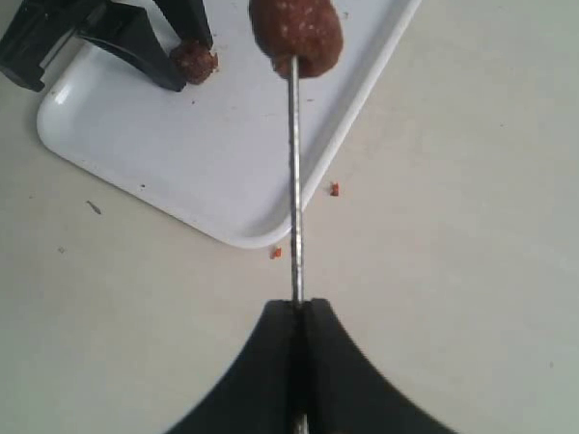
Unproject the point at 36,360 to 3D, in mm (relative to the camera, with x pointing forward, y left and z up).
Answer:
(278, 145, -82)

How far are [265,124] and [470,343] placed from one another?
6.77 inches

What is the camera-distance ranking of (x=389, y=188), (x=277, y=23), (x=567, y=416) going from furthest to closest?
(x=389, y=188) → (x=567, y=416) → (x=277, y=23)

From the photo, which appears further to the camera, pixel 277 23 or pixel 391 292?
pixel 391 292

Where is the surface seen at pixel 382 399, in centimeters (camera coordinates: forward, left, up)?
(7.4, -1.4, -2.8)

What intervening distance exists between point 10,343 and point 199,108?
0.594 feet

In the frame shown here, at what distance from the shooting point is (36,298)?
0.290 meters

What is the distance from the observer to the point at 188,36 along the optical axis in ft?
1.002

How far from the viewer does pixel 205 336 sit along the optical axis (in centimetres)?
26.8

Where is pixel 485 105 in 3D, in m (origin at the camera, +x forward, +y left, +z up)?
(0.284, -0.117, 0.067)

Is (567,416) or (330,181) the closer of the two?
(567,416)

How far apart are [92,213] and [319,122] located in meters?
0.154

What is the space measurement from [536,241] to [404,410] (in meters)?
0.219

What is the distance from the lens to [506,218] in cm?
26.3

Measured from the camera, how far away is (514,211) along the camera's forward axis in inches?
10.36

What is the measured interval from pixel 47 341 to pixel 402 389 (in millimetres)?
201

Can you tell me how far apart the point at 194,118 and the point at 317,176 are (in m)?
0.094

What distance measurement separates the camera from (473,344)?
24.6cm

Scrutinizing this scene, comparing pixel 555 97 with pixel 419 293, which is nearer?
pixel 419 293

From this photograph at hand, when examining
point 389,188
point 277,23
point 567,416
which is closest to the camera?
point 277,23

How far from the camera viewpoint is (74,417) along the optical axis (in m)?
0.265

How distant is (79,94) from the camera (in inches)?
12.85

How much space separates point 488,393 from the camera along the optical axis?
0.784 ft
